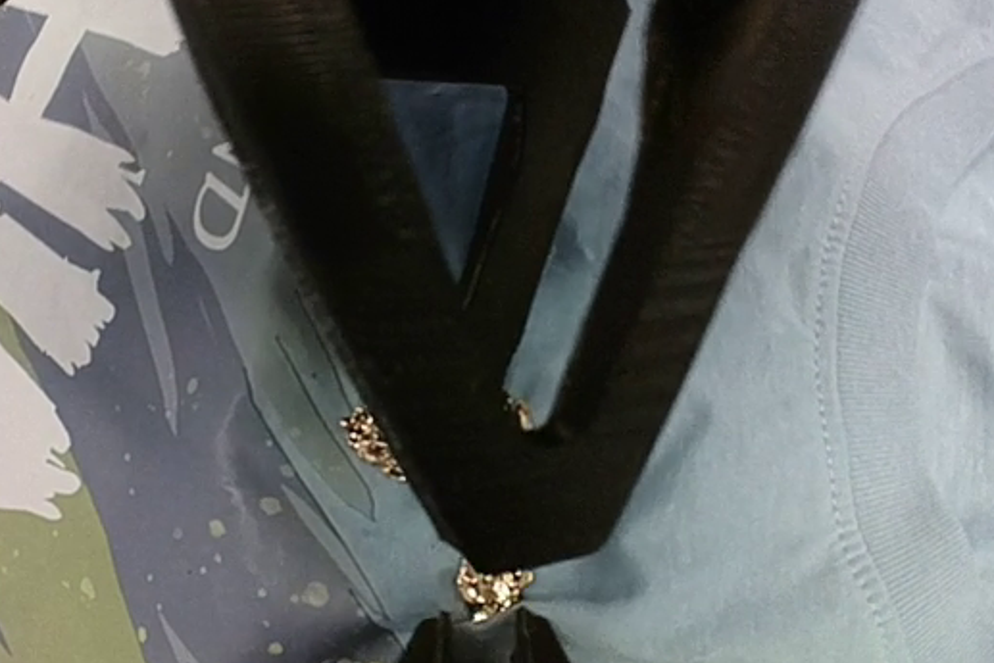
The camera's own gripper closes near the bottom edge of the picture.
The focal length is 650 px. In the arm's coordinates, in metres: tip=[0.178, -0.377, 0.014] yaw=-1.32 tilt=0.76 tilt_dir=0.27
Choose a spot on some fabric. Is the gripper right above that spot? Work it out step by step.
Fabric: at (127, 546)
Where the gripper would land: (484, 645)
Offset right in the picture ~ -0.065 m
Offset up in the picture ~ 0.013 m
Picture right, in the arm's axes = (cos(yaw), sin(yaw)) = (cos(-1.32), sin(-1.32)) = (0.248, -0.969)
Picture up, in the arm's axes = (-sin(yaw), cos(yaw)) = (0.969, 0.248)
Move = offset right * picture right + offset up * picture up = -0.065 * (0.248, -0.969) + 0.013 * (0.969, 0.248) = (-0.004, 0.066) m
New position = tip + move = (0.178, -0.377) + (-0.004, 0.066) = (0.174, -0.311) m
Distance to move = sqrt((-0.004)**2 + 0.066**2) = 0.066 m
Lined up (within 0.02 m)? 0.066 >= 0.02, so no
